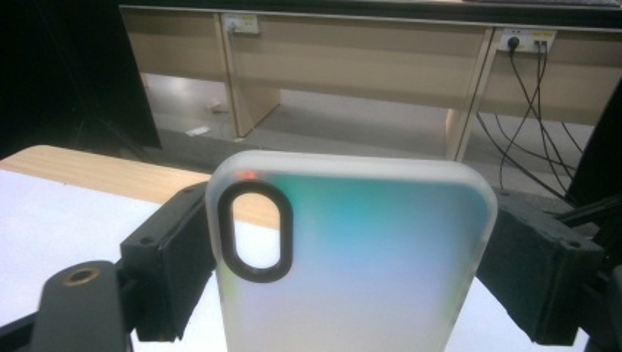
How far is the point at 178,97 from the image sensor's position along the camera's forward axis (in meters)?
2.445

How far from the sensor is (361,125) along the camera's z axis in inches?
81.91

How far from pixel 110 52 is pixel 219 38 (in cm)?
51.2

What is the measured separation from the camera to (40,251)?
1.102 feet

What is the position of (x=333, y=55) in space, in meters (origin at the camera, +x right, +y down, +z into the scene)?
(0.108, -0.572, 1.499)

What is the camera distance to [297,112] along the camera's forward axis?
222.5cm

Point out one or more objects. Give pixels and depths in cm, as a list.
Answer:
- translucent phone case (352, 257): 8.1 cm

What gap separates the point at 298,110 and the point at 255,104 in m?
0.371

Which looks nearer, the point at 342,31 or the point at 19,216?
the point at 19,216

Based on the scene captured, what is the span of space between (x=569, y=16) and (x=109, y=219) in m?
1.319

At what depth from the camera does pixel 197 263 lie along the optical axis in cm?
8.2

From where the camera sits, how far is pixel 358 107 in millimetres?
2316

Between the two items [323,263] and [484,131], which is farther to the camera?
[484,131]

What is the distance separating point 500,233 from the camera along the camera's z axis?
0.085 m

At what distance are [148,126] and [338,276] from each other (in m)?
1.539

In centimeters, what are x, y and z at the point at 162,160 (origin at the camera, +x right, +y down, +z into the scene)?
(-79.7, -8.5, 170.3)

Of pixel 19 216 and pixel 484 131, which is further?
pixel 484 131

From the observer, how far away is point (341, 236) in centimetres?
7.8
